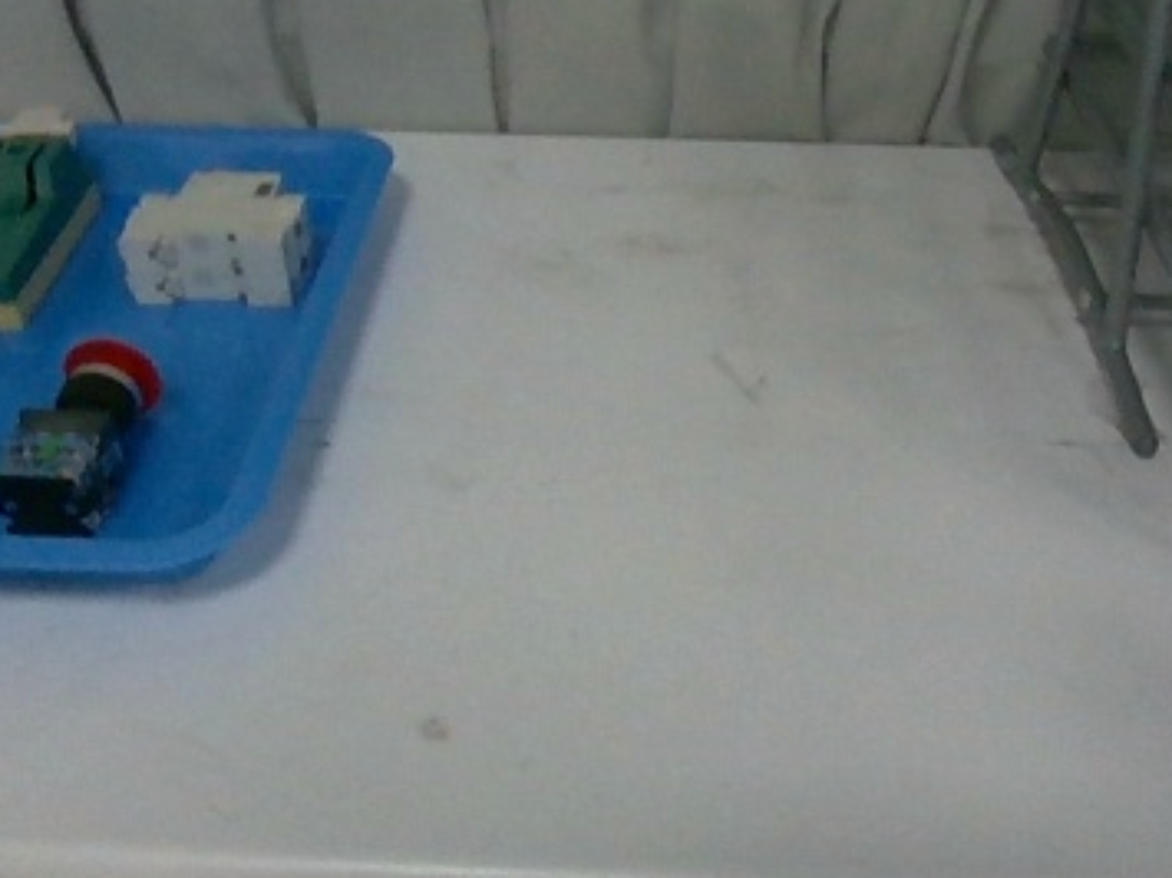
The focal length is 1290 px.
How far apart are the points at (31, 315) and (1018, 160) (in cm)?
51.0
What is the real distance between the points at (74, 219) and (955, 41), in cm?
46.8
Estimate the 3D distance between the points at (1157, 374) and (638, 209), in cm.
28.7
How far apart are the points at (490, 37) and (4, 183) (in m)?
0.26
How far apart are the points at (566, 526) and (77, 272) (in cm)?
28.6
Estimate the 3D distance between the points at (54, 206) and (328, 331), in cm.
18.2
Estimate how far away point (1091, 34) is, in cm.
63.4
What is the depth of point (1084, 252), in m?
0.61
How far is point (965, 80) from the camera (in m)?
0.71
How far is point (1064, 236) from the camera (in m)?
0.63
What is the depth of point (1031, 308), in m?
0.62
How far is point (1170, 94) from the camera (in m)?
0.51
